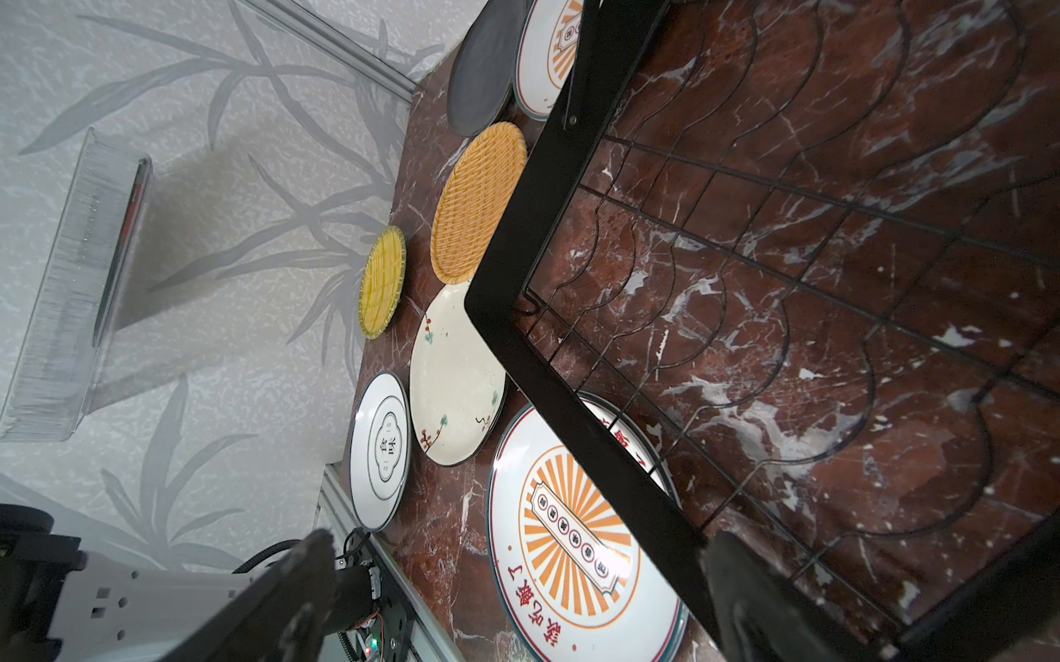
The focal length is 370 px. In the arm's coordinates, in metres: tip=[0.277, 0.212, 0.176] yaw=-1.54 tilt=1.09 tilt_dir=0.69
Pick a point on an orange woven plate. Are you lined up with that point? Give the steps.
Orange woven plate: pixel (487, 171)
Spot straight below the gripper: (751, 499)
Gap right in the picture: about -0.214 m
Gap up in the picture: about 0.323 m
Picture right, in the arm's axes = (cos(yaw), sin(yaw)) = (cos(-1.54), sin(-1.54)) = (0.031, -1.000)
Picture up, in the arm's axes = (-sin(yaw), cos(yaw)) = (1.000, 0.031)
Move = gap right * picture right + gap up * picture up = -0.214 * (0.031, -1.000) + 0.323 * (1.000, 0.031) = (0.316, 0.224) m
Target = tip + move = (0.277, 0.212) + (0.316, 0.224) = (0.593, 0.436) m
Distance to move = sqrt(0.316^2 + 0.224^2) = 0.387 m
Lined up (within 0.02 m)? 0.387 >= 0.02, so no
